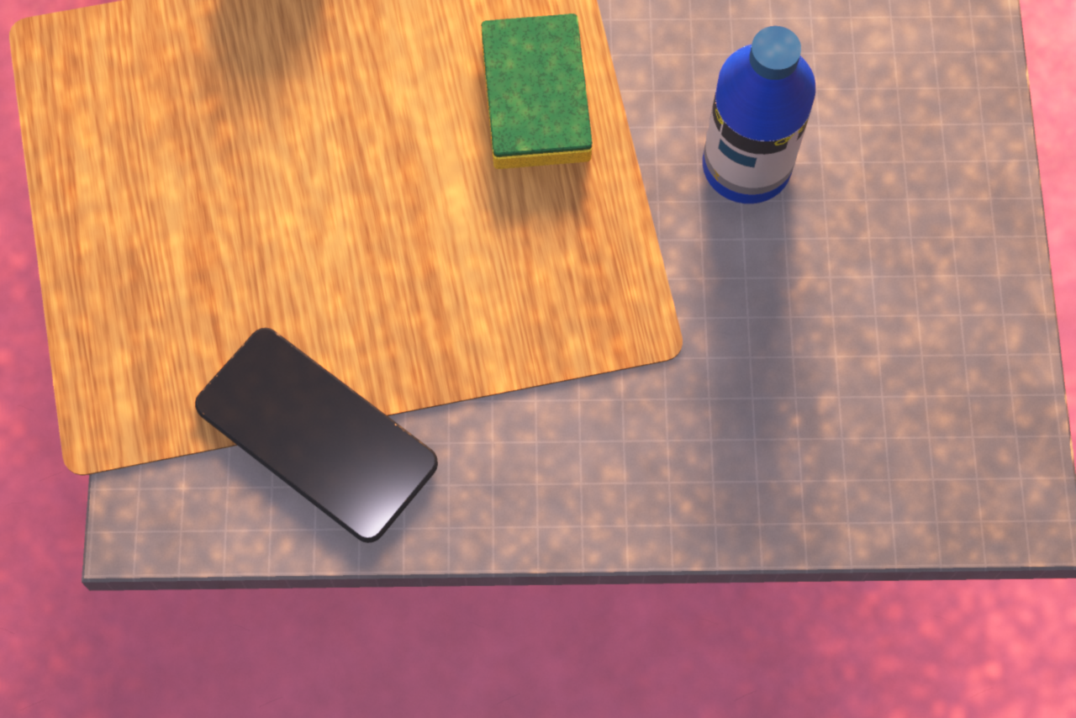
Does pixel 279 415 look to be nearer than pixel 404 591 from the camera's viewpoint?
Yes

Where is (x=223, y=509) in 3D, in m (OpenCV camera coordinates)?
(-0.200, 0.096, 1.180)

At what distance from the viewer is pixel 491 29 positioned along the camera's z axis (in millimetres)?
1270

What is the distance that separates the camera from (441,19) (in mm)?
1300

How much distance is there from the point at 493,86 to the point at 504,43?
1.33 inches

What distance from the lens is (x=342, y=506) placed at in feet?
3.838

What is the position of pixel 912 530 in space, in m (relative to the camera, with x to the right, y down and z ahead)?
(0.238, 0.109, 1.178)

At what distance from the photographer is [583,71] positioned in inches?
49.59

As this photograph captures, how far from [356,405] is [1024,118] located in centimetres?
50.0

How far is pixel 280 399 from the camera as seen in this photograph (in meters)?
1.194

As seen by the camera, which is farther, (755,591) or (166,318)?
(755,591)

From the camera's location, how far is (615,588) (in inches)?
72.12

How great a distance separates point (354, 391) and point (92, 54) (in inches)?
12.39

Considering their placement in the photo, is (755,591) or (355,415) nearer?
(355,415)

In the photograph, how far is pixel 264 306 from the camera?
1225mm

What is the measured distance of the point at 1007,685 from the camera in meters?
1.801

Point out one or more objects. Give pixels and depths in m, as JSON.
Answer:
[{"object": "sponge", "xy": [536, 91], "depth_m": 1.253}, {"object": "bottle", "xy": [758, 118], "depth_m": 1.149}]

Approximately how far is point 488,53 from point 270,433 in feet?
0.985
